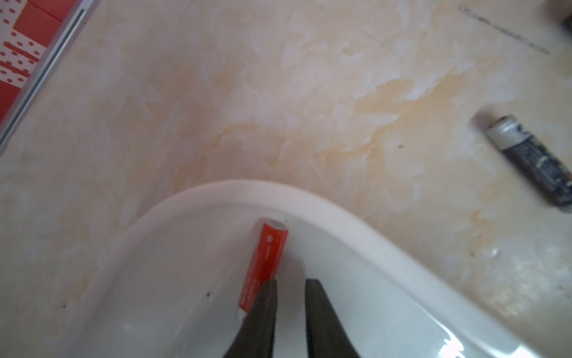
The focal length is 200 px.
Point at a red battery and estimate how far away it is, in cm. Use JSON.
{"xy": [267, 255], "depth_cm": 10.7}
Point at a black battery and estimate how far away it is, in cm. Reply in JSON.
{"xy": [511, 146], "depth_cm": 8.9}
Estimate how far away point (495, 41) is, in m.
0.096
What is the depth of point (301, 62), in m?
0.117
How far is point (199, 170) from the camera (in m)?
0.128
